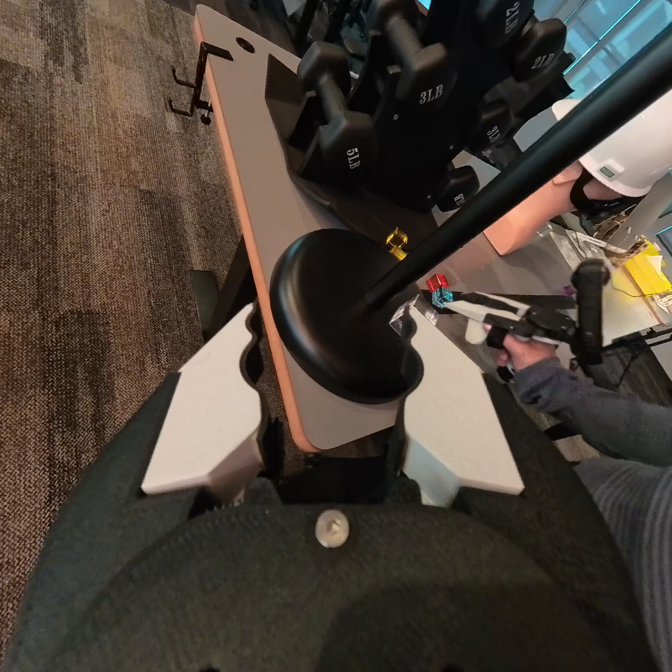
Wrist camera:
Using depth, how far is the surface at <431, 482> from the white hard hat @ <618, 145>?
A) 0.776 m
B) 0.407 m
A)
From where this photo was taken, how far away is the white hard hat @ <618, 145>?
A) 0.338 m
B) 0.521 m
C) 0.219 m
B)
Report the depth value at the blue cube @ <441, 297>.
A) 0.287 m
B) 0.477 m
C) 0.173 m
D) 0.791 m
B)
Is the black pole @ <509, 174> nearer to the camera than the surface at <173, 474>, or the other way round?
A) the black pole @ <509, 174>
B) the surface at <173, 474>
B)
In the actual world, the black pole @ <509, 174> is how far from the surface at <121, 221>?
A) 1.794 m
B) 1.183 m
B)
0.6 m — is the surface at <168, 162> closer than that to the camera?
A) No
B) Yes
A)
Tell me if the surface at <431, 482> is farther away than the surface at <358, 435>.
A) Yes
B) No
B)
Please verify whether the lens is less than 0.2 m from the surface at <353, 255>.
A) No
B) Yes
A)
